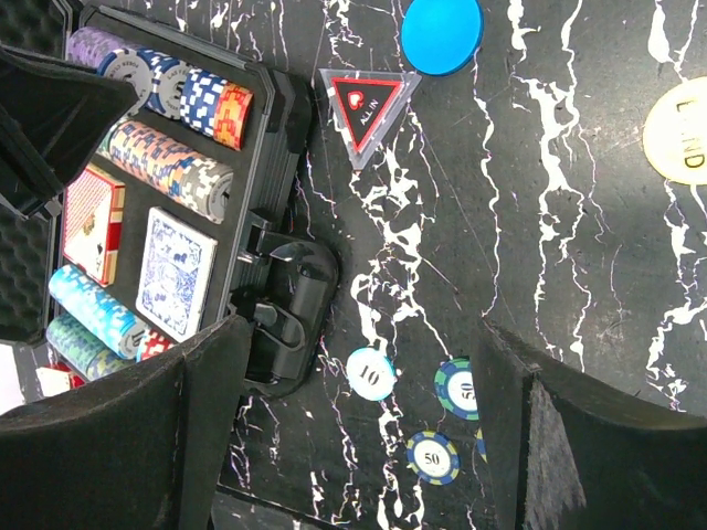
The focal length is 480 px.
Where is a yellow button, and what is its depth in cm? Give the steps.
Pixel: (706, 126)
Endpoints: (705, 77), (705, 183)
Apparent size = 183 − 77 = 106 px
Real size ≈ 5.0 cm
Depth = focal length × real size / apparent size = 480 × 5.0 / 106 = 22.6 cm
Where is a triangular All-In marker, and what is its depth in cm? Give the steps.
Pixel: (368, 94)
Endpoints: (368, 160), (370, 72)
Apparent size = √((370 − 368)² + (160 − 72)²) = 88 px
Real size ≈ 5.5 cm
Depth = focal length × real size / apparent size = 480 × 5.5 / 88 = 30.0 cm
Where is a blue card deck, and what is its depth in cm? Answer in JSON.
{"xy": [179, 247], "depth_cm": 34.6}
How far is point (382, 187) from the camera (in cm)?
32.2
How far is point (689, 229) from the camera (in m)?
0.240
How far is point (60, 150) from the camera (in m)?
0.246
